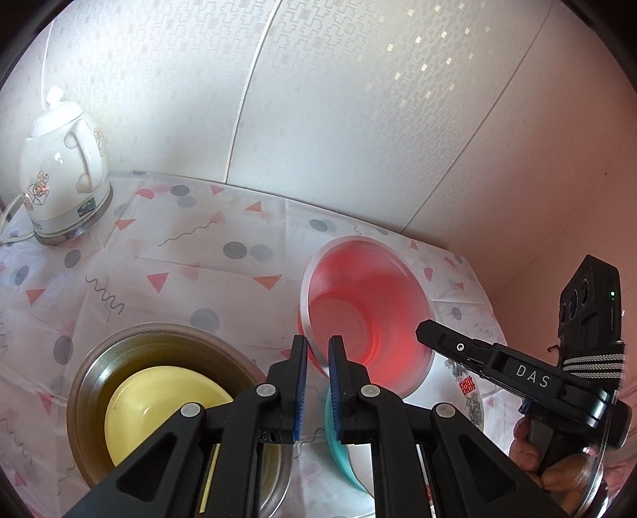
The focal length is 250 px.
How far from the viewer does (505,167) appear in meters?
0.39

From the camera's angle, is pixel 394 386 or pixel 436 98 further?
pixel 436 98

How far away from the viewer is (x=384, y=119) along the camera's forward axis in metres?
0.32

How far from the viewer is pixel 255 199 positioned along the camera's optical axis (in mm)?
374

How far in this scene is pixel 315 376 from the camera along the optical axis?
23.9cm

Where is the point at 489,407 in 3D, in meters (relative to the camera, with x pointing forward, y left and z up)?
(0.288, -0.285, -0.215)

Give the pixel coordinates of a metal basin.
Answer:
[84, 383]

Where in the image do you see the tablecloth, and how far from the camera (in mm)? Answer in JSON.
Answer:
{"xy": [167, 271], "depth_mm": 243}

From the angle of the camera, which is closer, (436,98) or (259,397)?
(259,397)

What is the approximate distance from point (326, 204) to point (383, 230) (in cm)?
12.2

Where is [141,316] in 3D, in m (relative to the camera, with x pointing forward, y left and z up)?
(0.201, 0.179, -0.040)

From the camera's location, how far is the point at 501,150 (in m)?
0.36

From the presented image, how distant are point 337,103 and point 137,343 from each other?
0.38 m

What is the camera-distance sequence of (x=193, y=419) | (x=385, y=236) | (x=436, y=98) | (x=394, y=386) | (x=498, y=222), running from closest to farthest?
(x=193, y=419)
(x=394, y=386)
(x=436, y=98)
(x=385, y=236)
(x=498, y=222)

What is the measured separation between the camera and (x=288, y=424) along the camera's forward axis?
67 millimetres

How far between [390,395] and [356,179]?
0.40m

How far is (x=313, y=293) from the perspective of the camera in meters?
0.18

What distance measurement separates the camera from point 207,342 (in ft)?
0.56

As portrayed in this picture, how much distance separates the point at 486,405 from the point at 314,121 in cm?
52.4
